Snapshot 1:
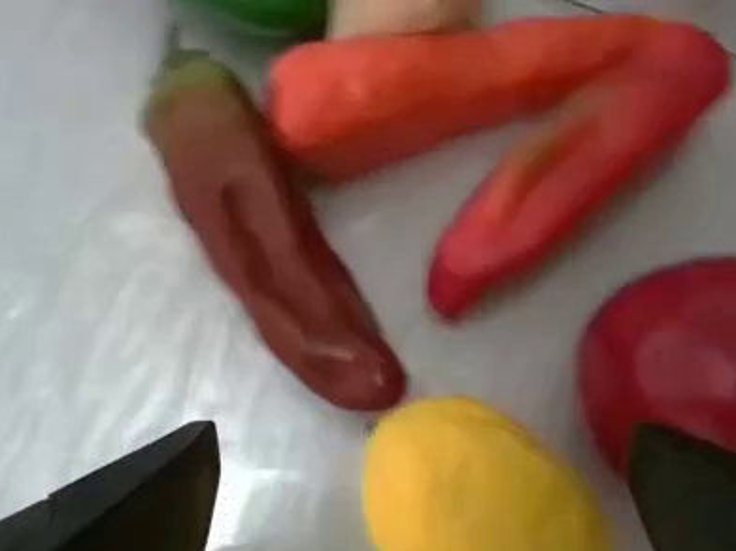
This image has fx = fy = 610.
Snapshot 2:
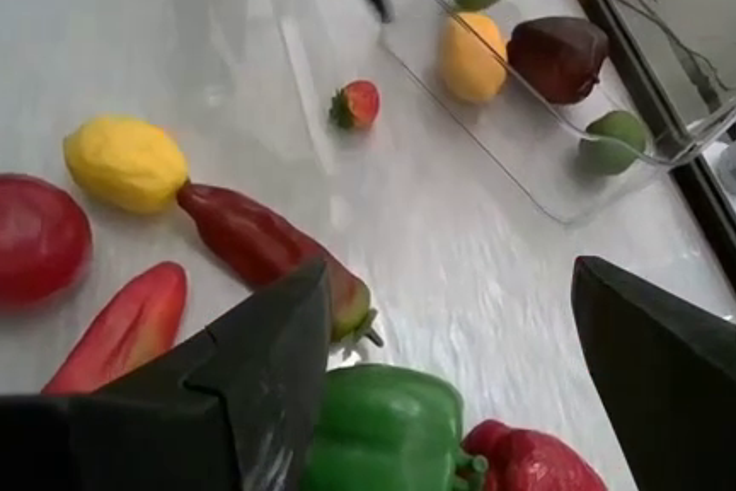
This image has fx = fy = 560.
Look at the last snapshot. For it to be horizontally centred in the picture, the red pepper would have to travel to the right.
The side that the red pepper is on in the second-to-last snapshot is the right.
